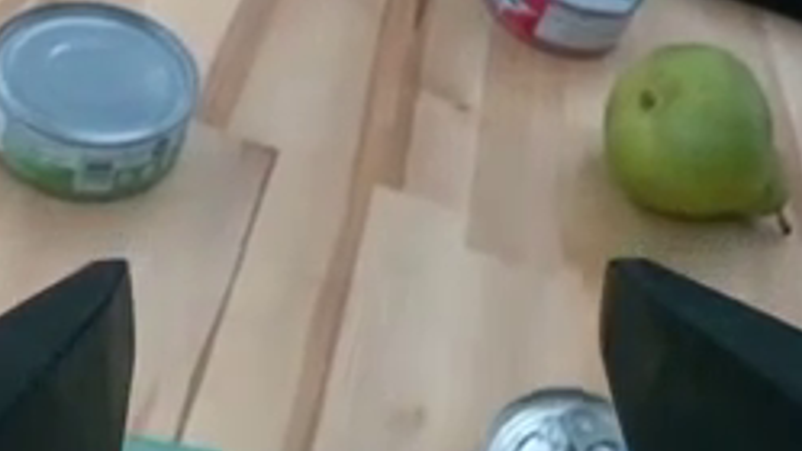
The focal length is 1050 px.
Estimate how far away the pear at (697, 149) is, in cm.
48.1
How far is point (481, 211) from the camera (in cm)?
46.0
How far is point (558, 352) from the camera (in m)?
0.411
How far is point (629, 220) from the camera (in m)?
0.482
